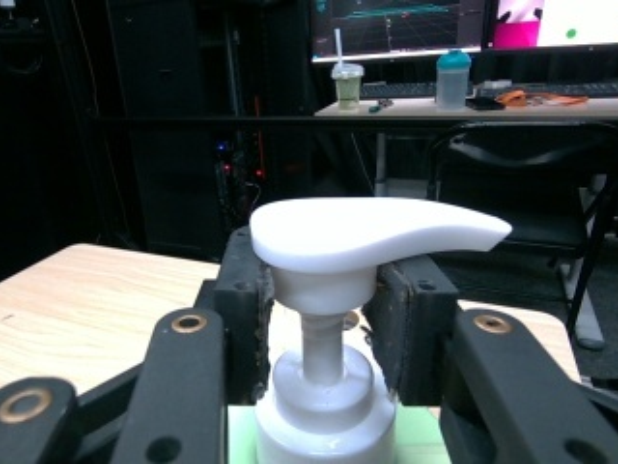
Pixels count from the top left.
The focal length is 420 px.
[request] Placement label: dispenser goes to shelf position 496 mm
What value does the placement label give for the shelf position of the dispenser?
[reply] The placement label gives a shelf position of 496 mm.
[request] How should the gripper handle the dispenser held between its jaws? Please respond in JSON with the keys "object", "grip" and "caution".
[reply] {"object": "pump dispenser", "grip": "hold evenly from both sides with moderate force", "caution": "keep it upright and avoid pressing the head down unintentionally"}
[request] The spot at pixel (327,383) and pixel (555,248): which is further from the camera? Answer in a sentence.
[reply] Of the pair the spot at pixel (327,383) and pixel (555,248), the one farther out is pixel (555,248).
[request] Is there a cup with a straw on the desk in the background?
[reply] Yes, there is.
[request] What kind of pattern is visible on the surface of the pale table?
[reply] The pale table has a light wood-grain pattern.
